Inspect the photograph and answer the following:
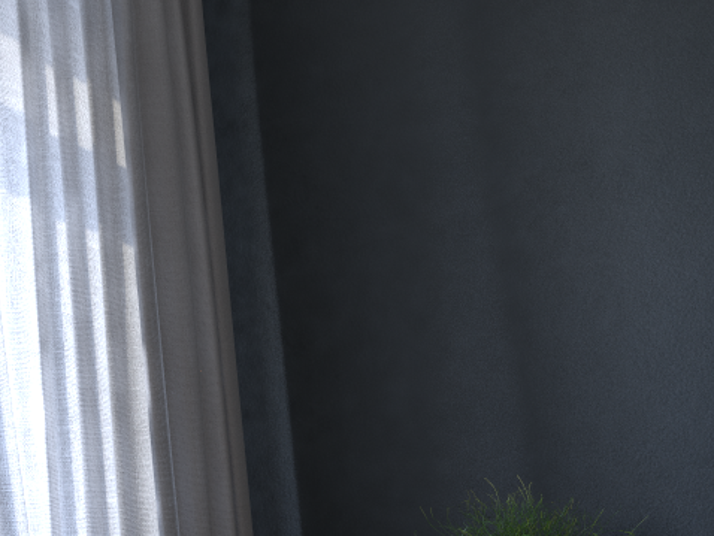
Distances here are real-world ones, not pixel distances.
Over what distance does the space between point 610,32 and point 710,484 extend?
1.22 metres

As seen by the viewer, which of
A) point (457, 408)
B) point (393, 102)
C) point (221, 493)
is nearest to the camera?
point (221, 493)

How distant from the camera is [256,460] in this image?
372 centimetres

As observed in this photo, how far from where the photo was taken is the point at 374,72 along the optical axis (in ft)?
12.5

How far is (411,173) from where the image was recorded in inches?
145

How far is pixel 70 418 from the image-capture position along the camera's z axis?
2731mm

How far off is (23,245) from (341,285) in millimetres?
1142

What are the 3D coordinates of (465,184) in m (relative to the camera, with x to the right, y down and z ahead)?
(0.30, -0.23, 3.62)

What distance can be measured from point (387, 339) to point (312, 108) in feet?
2.38

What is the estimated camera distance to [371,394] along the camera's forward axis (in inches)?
142

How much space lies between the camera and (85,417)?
2.84 metres

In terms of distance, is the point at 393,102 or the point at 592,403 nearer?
the point at 592,403

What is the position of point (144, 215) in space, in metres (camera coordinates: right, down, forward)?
(-0.50, -0.12, 3.17)

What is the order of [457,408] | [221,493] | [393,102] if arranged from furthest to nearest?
[393,102] → [457,408] → [221,493]

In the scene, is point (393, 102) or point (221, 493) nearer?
point (221, 493)

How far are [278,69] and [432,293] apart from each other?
844mm

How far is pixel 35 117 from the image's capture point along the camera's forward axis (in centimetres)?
287

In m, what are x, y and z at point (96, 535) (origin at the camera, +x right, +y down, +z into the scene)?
(-0.54, 0.56, 2.78)

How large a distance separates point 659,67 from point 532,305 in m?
0.70

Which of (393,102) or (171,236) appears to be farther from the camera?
(393,102)

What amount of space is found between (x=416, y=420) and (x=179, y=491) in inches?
28.3

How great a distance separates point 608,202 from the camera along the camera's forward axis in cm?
344

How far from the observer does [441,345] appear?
3.56m
